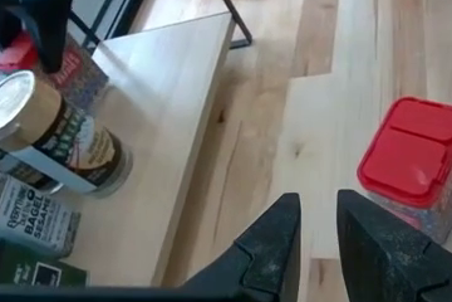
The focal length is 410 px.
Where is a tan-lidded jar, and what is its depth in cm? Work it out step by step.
Position in the image: (49, 134)
Endpoints: (37, 168), (73, 105)
Span in pixels = √((73 - 37)² + (168 - 105)²) = 73 px
True span ≈ 5.4 cm
Distance from the camera = focal length · true span / span in pixels = 410 · 5.4 / 73 = 30.3 cm
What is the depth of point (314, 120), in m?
0.375
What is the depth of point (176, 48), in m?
0.441
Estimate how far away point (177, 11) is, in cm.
56.9
